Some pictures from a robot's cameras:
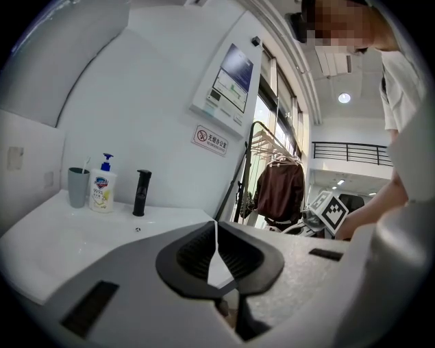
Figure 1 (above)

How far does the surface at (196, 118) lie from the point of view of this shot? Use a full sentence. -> Along the camera's viewing axis, the surface at (196, 118) is 53.9cm out.
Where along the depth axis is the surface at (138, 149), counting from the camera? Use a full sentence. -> From the lens, the surface at (138, 149) is about 38.6cm away.
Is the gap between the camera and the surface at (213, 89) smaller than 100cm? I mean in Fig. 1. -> yes
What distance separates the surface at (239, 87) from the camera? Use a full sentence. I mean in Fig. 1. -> The z-distance from the camera to the surface at (239, 87) is 64.0cm.
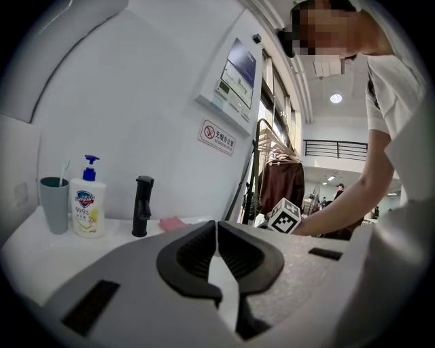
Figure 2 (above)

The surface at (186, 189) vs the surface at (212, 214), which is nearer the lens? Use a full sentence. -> Between the surface at (186, 189) and the surface at (212, 214), the lens is nearest to the surface at (186, 189).
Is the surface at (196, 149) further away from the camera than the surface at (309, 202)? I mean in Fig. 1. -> no
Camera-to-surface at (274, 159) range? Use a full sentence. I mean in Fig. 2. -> The range from the camera to the surface at (274, 159) is 119.9cm.
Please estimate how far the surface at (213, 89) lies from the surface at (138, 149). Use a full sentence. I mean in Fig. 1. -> The distance separating the surface at (213, 89) and the surface at (138, 149) is roughly 53.9cm.
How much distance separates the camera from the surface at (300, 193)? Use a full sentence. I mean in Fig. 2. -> The camera sees the surface at (300, 193) at a depth of 86.3cm.
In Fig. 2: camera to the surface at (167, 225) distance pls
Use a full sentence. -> The distance from the camera to the surface at (167, 225) is 31.8cm.
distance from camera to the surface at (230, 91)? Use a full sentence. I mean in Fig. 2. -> Relative to the camera, the surface at (230, 91) sits at a depth of 49.2cm.
